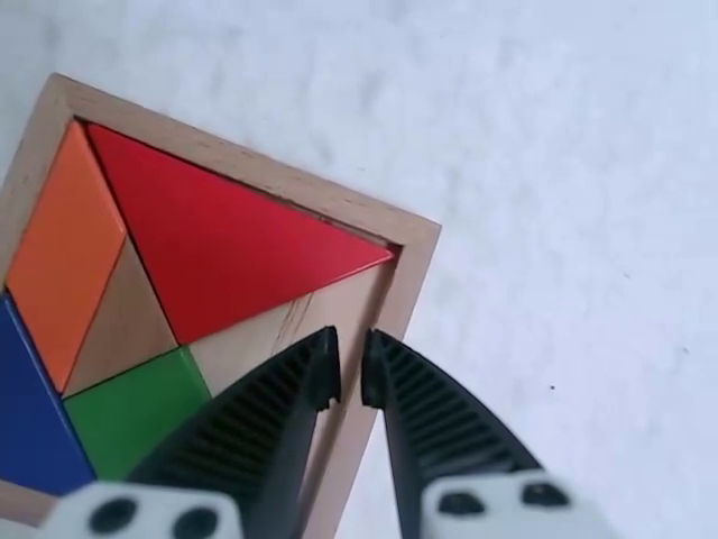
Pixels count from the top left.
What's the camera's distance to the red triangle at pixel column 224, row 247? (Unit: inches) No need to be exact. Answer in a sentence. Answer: From the lens, the red triangle at pixel column 224, row 247 is about 6 inches away.
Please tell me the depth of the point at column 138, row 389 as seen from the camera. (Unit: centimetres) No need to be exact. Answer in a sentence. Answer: The point at column 138, row 389 is at a depth of 15 centimetres.
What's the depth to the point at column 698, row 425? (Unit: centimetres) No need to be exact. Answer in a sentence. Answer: The depth of the point at column 698, row 425 is 18 centimetres.
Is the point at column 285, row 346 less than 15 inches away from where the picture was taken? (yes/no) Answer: yes
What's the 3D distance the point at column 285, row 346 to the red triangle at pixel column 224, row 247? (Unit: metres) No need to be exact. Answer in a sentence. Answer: distance from the point at column 285, row 346 to the red triangle at pixel column 224, row 247 is roughly 0.04 metres
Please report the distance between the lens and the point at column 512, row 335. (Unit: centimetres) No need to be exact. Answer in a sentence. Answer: The point at column 512, row 335 sits 17 centimetres from the camera.
